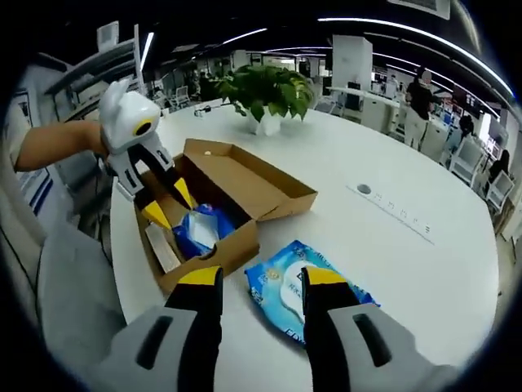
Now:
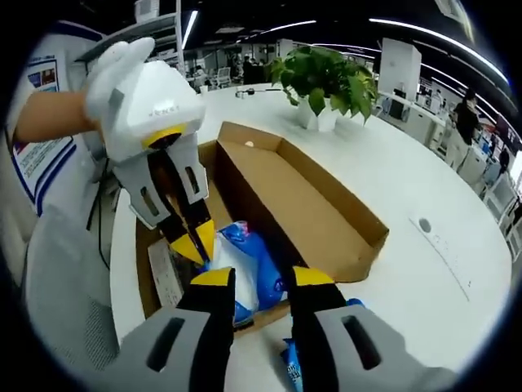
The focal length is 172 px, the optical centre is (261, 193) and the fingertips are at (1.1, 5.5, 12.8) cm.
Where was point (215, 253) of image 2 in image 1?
[191, 225]
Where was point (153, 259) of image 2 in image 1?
[151, 238]
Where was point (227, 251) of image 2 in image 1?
[199, 222]
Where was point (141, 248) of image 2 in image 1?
[141, 230]
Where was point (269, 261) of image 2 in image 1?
[227, 222]
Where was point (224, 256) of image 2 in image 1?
[197, 225]
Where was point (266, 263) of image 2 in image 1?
[226, 224]
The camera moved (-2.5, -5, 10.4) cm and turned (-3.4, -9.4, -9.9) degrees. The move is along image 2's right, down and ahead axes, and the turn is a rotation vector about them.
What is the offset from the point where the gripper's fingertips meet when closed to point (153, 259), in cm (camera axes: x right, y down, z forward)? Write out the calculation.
Match in image 1: (151, 238)
Lens distortion: too large to triangulate
Depth ≈ 15.9 cm
Right of the camera ≈ -12.4 cm
Down from the camera ≈ 7.6 cm
From the fingertips = (right, down, depth) - fingertips = (-12.4, 7.6, 15.9) - (1.1, 5.5, 12.8) = (-13.5, 2.1, 3.1) cm
Would the fingertips close on that exact spot? no
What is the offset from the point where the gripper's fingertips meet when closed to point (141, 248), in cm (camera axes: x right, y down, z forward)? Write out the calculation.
Match in image 1: (141, 230)
Lens distortion: too large to triangulate
Depth ≈ 15.5 cm
Right of the camera ≈ -13.8 cm
Down from the camera ≈ 6.4 cm
From the fingertips = (right, down, depth) - fingertips = (-13.8, 6.4, 15.5) - (1.1, 5.5, 12.8) = (-14.9, 0.9, 2.7) cm
Would the fingertips close on that exact spot? no
